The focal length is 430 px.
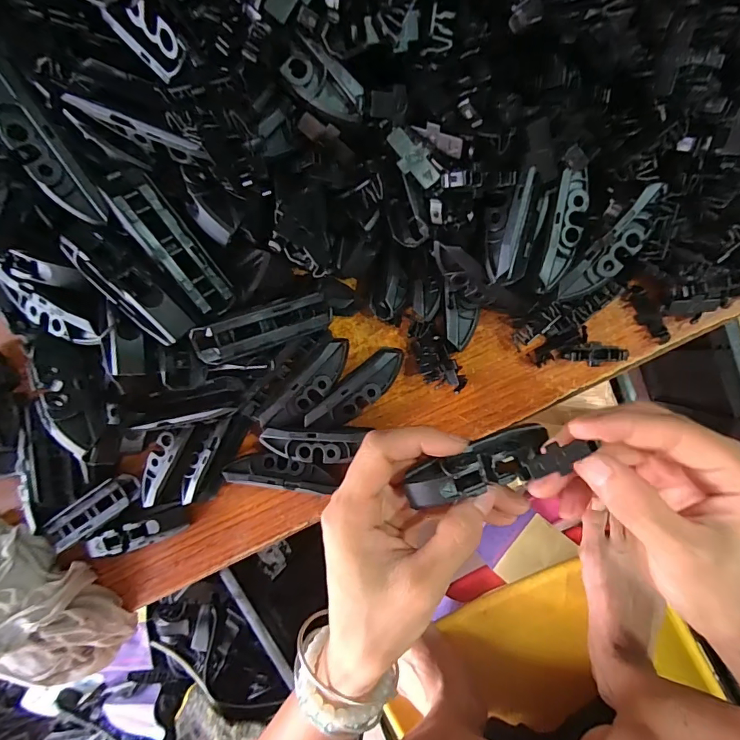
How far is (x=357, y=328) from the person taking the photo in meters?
0.27

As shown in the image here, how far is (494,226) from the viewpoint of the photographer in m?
0.20

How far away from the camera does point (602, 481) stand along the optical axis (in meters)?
0.17

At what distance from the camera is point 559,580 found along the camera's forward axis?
44.1 centimetres

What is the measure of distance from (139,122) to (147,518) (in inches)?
8.61

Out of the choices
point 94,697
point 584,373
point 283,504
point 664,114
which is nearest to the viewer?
point 664,114

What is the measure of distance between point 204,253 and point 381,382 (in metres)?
0.11

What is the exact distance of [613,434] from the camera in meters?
0.17

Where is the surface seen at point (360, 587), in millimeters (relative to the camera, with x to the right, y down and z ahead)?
(-3, 95, 185)

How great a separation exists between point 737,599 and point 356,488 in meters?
0.16

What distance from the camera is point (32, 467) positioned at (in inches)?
11.57

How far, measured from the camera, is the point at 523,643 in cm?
43.9

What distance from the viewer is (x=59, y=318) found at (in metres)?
0.24

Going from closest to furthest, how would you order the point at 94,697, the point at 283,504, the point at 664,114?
the point at 664,114 → the point at 283,504 → the point at 94,697

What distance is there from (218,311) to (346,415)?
91mm

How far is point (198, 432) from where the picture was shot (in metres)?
0.27

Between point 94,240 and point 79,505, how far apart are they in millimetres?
177

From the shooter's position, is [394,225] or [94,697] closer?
[394,225]

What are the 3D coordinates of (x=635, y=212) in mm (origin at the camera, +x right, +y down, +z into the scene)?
(132, -77, 205)

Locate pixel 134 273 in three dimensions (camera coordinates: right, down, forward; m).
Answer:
(-0.104, -0.043, 0.210)

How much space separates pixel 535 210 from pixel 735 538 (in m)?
0.16

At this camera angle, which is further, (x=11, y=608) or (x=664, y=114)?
(x=11, y=608)

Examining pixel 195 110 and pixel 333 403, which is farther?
pixel 333 403
